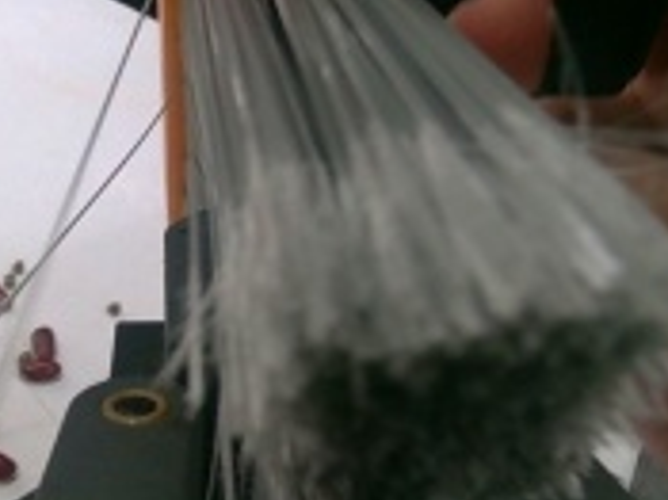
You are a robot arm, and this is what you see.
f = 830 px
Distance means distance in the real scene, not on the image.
Prompt: If I drew a straight line from point (139, 417) to point (24, 85), how long would it be? Roughly is fine. Tell me briefly.
Response: ~43 centimetres

Prompt: Estimate the depth separation of point (51, 387) relative to point (169, 437). Roughly is fine. Tell me briefly.
Response: About 21 centimetres further away.

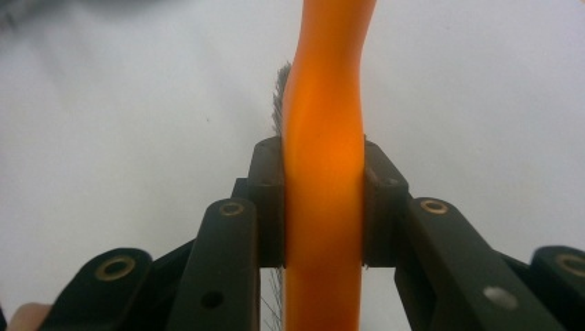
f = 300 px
Prompt: If I drew a straight line from point (25, 37) to point (134, 66), how long would it be? Roughly is fine. Tell me briefly.
Response: ~11 centimetres

Prompt: Estimate the depth separation of point (134, 66) relative to point (473, 135). Roughly is fine. Tell me briefly.
Response: About 4 centimetres further away.

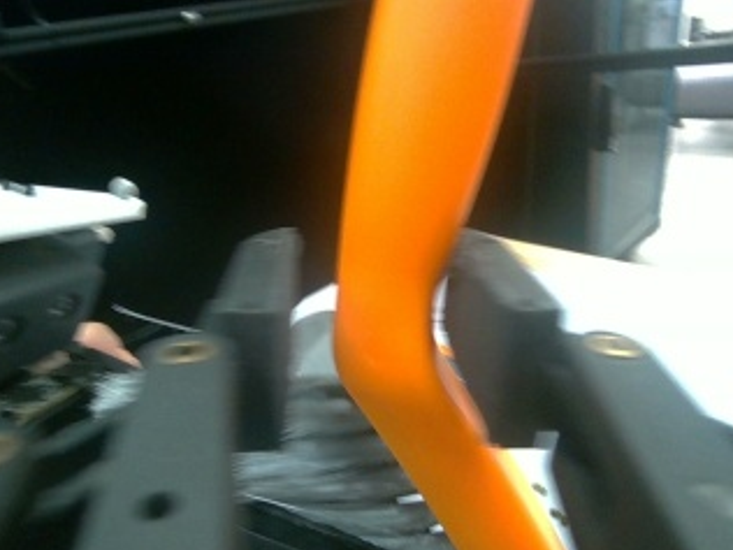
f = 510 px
Prompt: If I drew a straight line from point (567, 54) to point (678, 212), how long would it be? Roughly is fine. Tell me briefly.
Response: ~138 centimetres

Prompt: Estimate the depth separation of point (307, 38) relative to point (581, 400). Roughly is fine. Tell me briefly.
Response: About 120 centimetres further away.

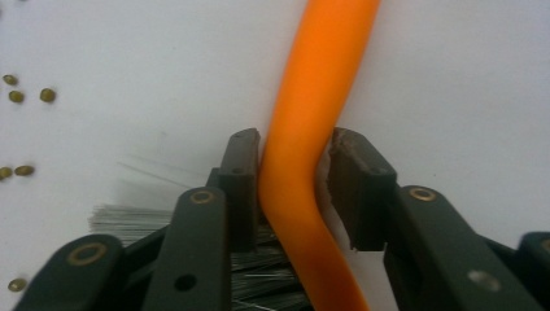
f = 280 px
Prompt: If I drew a straight line from point (515, 158) to point (479, 185), how long would it be? Roughly is fine. Tell me briefly.
Response: ~2 centimetres

